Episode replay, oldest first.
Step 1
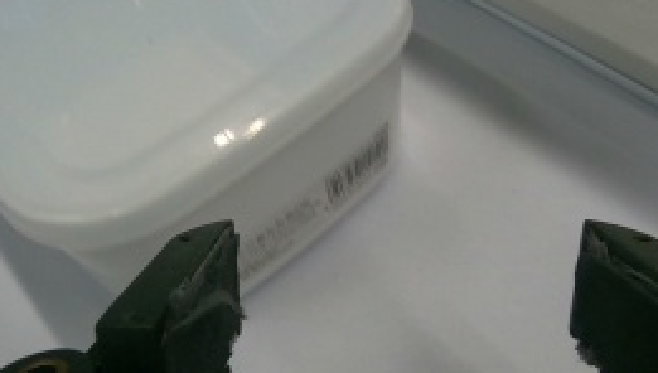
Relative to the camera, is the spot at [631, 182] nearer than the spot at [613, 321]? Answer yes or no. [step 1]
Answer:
no
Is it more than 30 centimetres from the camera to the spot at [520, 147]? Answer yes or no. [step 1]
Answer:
no
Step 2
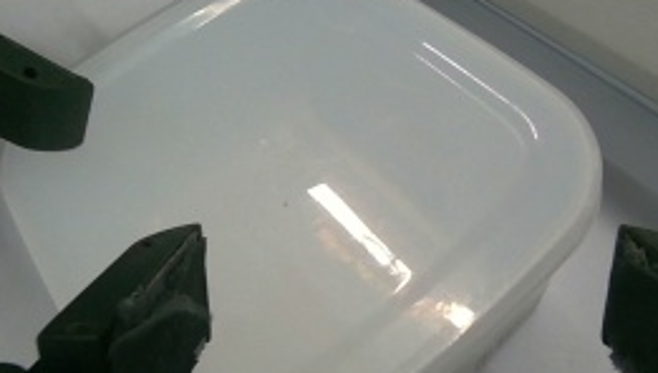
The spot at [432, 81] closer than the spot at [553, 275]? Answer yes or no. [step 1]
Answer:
no
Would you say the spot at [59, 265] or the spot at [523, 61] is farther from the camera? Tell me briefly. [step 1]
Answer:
The spot at [523, 61] is the farther one.
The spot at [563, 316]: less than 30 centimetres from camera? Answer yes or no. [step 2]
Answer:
yes
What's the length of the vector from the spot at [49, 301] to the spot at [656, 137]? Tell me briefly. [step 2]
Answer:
Approximately 22 centimetres.
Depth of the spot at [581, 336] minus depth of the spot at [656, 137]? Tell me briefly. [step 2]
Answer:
About -3 centimetres.
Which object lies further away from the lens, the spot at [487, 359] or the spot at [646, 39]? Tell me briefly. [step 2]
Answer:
That would be the spot at [646, 39].
